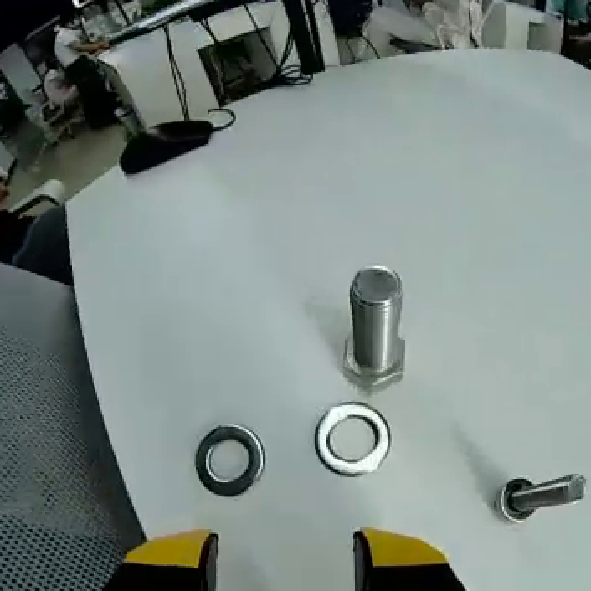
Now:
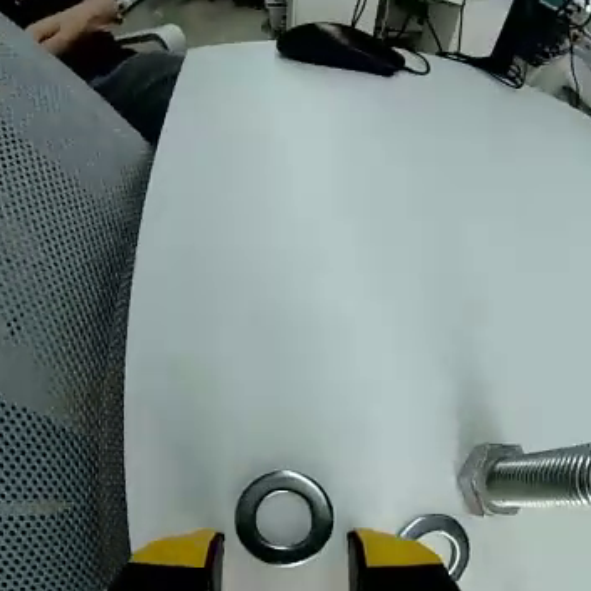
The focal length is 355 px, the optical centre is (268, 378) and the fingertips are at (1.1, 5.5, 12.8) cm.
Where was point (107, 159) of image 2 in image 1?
[45, 318]
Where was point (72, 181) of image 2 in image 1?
[29, 342]
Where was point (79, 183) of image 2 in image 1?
[34, 341]
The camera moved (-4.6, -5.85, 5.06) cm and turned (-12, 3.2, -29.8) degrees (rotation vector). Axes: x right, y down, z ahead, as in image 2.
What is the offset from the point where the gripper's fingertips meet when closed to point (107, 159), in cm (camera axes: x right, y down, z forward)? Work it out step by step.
In image 1: (45, 318)
Lens distortion: too large to triangulate
Estimated depth ≈ 15.5 cm
Right of the camera ≈ -8.9 cm
Down from the camera ≈ -12.2 cm
From the fingertips = (right, down, depth) - fingertips = (-8.9, -12.2, 15.5) - (1.1, 5.5, 12.8) = (-10.0, -17.7, 2.7) cm
Between the fingers? no
